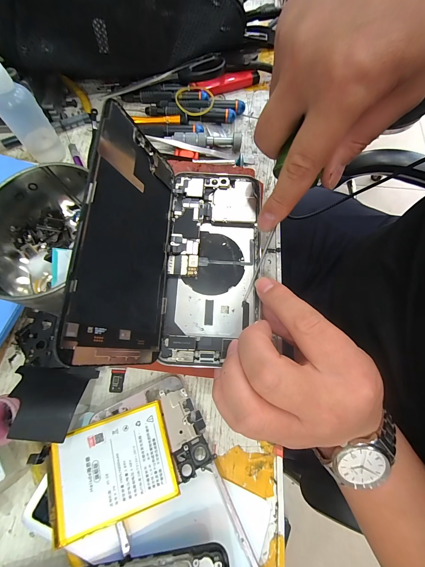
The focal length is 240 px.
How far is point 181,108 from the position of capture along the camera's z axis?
282mm

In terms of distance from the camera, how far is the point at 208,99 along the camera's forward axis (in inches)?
11.44

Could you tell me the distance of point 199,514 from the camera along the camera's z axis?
168 millimetres

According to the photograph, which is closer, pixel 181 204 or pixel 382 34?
pixel 382 34

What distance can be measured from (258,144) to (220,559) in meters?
0.267

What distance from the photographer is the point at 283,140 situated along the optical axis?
0.544 feet

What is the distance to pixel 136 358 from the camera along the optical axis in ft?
0.481

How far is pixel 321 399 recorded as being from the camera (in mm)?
132

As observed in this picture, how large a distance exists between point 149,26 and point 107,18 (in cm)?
4.5

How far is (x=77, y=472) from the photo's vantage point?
162 mm

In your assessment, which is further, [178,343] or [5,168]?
[5,168]

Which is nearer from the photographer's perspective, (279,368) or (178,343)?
(279,368)

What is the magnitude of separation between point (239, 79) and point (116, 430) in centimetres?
39.8

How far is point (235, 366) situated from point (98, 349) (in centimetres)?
7.6

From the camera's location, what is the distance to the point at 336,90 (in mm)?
121

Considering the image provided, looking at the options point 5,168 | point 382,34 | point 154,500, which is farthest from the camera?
point 5,168

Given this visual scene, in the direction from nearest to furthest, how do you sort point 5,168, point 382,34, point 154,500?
point 382,34
point 154,500
point 5,168

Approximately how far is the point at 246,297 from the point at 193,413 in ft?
0.322

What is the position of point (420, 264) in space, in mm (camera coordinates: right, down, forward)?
(195, -17, 226)

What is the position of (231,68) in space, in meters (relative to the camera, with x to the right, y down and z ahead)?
(0.024, -0.273, 0.307)

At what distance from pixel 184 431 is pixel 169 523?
55 millimetres

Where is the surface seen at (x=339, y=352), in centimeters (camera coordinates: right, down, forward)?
(7.3, 4.0, 14.0)

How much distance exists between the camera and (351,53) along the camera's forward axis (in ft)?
0.374
